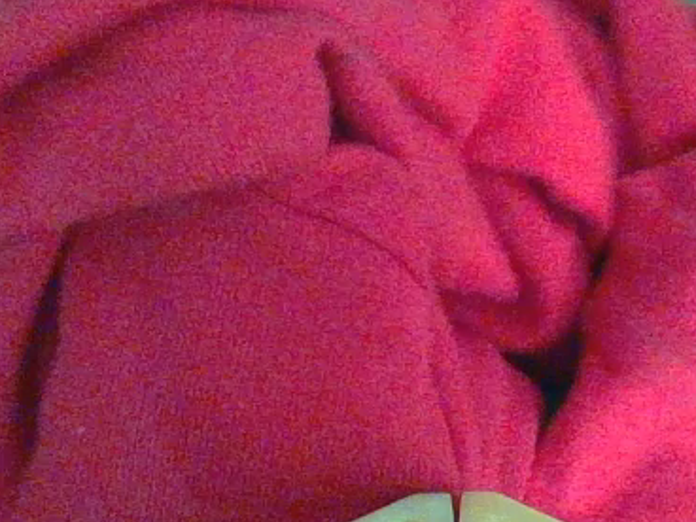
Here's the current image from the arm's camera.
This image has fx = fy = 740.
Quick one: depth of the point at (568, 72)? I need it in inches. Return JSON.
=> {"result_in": 4.8}
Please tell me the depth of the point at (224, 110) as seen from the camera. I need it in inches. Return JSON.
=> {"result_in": 3.6}
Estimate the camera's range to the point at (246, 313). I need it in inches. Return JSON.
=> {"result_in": 3.7}
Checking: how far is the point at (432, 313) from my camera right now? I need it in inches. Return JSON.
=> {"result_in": 4.0}
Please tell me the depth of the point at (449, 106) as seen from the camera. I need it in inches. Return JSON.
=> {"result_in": 4.5}
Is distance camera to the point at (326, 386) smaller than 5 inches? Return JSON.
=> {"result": true}
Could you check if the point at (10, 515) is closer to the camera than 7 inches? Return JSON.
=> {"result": true}
